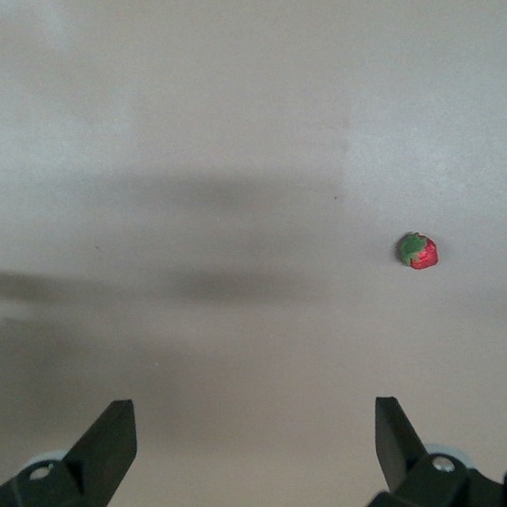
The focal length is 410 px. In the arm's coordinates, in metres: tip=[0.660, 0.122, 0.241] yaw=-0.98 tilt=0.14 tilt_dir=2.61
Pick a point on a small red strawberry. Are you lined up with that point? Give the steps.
Small red strawberry: pixel (417, 248)
Spot straight below the gripper: (301, 271)
Error right in the picture ≈ 0.105 m
Error up in the picture ≈ 0.029 m
Picture right, in the arm's axes = (cos(yaw), sin(yaw)) = (cos(-0.98), sin(-0.98)) = (0.557, -0.830)
Picture up, in the arm's axes = (-sin(yaw), cos(yaw)) = (0.830, 0.557)
Move = error right · picture right + error up · picture up = 0.105 · (0.557, -0.830) + 0.029 · (0.830, 0.557) = (0.083, -0.071) m
Goal = tip + move = (0.660, 0.122) + (0.083, -0.071) = (0.743, 0.051) m
Length of the move = √(0.083² + (-0.071)²) = 0.109 m
Lined up (within 0.02 m)? 0.109 ≥ 0.02, so no
